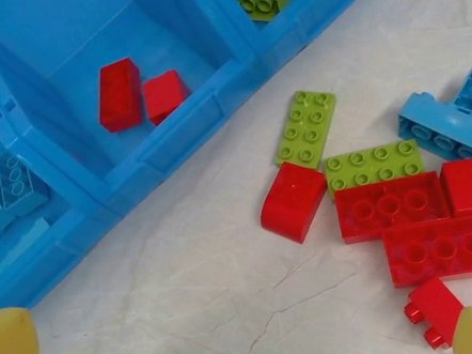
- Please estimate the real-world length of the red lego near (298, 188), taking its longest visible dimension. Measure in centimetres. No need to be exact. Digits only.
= 5
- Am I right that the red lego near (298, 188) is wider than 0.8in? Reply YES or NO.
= YES
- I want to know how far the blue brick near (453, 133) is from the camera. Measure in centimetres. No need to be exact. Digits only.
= 25
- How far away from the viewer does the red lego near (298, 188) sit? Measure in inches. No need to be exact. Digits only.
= 11
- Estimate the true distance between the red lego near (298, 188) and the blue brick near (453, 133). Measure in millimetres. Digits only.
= 102
